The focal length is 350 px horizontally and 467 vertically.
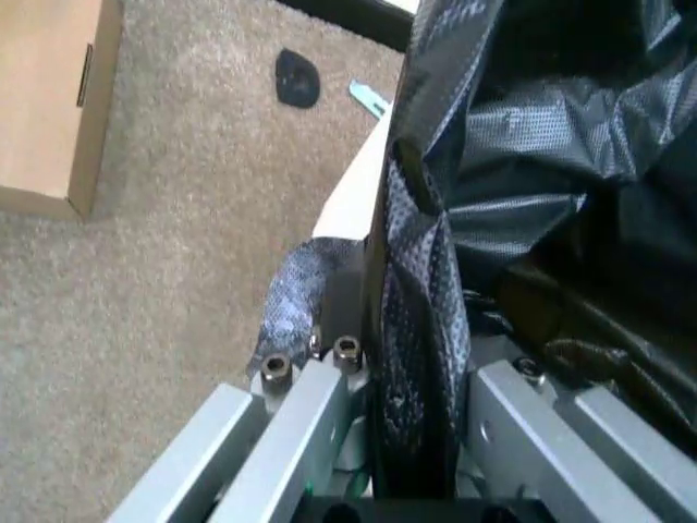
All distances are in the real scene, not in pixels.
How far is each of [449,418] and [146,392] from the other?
1.160ft

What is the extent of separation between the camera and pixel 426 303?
82 mm

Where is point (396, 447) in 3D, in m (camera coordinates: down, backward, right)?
(0.035, -0.089, 0.013)

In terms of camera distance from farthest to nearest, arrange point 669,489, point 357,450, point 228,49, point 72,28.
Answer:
point 228,49 → point 72,28 → point 357,450 → point 669,489

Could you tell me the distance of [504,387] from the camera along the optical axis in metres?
0.08

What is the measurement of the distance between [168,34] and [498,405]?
473 mm

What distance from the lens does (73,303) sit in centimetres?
34.0

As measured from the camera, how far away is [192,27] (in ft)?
1.39

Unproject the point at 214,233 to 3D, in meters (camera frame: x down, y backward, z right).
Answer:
(-0.025, -0.397, -0.148)

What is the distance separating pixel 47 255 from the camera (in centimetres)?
33.8

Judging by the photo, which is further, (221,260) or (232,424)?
(221,260)

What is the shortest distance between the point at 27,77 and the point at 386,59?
41.4 centimetres

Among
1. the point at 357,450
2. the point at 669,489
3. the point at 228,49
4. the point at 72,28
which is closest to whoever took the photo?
the point at 669,489

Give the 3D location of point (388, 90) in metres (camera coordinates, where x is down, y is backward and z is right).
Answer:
(-0.189, -0.514, 0.062)

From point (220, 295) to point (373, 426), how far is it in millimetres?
331

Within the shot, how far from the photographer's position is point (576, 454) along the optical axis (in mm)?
64

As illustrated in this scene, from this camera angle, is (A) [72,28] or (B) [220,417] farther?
(A) [72,28]

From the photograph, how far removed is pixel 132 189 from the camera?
374mm

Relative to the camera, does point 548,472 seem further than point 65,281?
No

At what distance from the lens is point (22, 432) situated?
0.31m

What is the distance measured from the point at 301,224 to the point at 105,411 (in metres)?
0.25

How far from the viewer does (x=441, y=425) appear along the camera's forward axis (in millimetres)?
85
